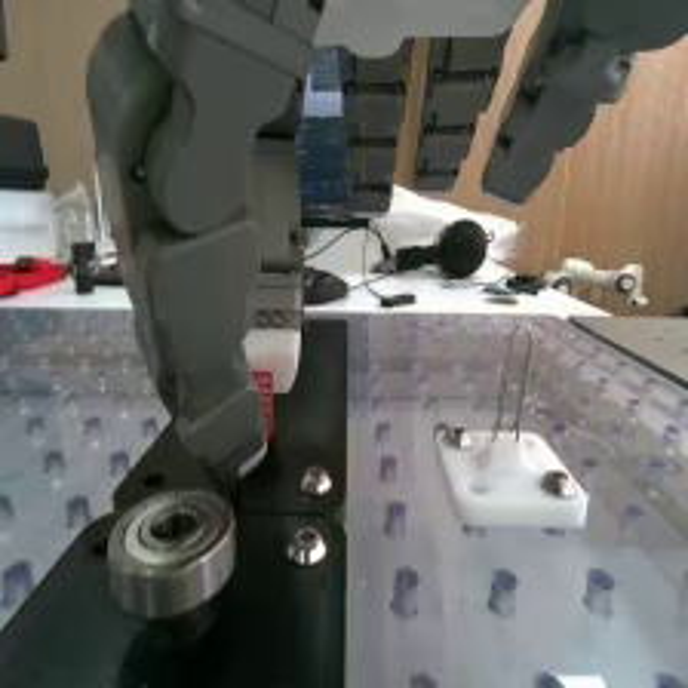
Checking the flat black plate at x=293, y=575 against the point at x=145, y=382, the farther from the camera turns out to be the point at x=145, y=382.
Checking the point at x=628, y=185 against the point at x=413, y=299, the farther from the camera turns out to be the point at x=628, y=185.
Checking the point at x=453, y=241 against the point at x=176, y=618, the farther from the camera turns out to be the point at x=453, y=241.
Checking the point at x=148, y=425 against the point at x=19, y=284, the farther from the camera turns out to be the point at x=19, y=284.
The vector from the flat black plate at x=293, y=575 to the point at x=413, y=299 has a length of 644mm.
